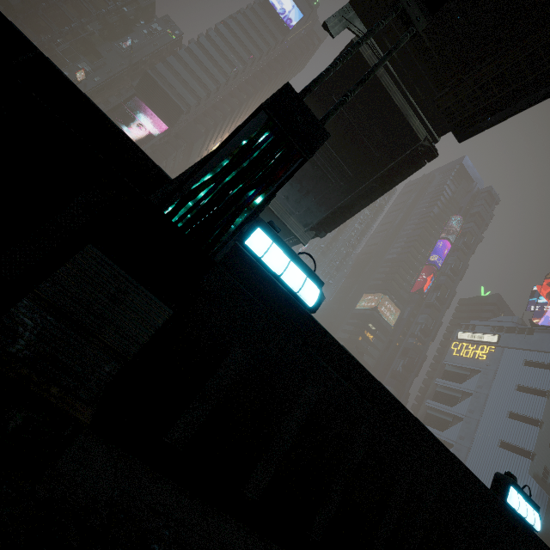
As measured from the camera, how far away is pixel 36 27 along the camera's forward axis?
4800cm

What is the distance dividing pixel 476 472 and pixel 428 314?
128ft

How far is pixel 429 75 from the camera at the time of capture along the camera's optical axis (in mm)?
9102

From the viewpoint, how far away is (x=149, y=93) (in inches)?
2071

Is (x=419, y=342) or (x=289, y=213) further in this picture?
(x=419, y=342)

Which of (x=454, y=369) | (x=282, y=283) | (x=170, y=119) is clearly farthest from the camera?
(x=454, y=369)

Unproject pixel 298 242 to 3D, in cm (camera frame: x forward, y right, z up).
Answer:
(1598, 137, 187)

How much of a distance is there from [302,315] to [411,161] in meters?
10.4

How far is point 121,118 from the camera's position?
203 ft

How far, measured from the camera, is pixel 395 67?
950 cm

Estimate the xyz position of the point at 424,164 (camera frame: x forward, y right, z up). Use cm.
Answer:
(1075, 583, 432)

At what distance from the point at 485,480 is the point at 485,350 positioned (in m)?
27.8

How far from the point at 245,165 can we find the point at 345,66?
960 cm

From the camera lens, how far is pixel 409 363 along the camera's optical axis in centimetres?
7425

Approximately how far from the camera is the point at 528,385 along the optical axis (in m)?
55.0

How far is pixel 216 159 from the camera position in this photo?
2.32 m

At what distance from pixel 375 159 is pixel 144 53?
67232 mm

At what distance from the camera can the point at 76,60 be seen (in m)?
50.3

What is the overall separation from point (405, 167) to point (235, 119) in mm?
71885

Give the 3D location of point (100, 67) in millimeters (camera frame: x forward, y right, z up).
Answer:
(51969, -32886, 39220)

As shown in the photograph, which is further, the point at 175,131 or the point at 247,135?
the point at 175,131

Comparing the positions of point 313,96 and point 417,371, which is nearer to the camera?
point 313,96

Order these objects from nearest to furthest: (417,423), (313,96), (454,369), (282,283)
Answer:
(282,283) → (417,423) → (313,96) → (454,369)
